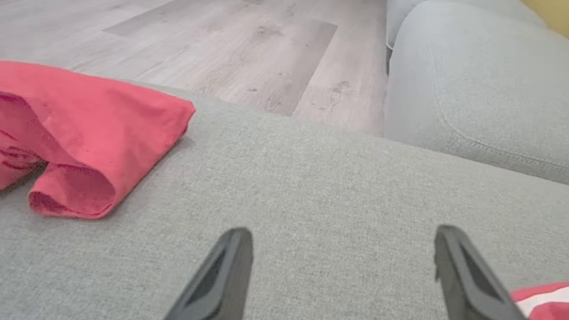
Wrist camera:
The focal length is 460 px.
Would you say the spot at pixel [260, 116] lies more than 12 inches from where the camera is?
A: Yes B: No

A

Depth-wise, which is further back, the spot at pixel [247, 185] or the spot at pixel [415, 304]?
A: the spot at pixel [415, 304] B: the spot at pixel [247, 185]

B

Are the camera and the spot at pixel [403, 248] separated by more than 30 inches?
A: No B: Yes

A

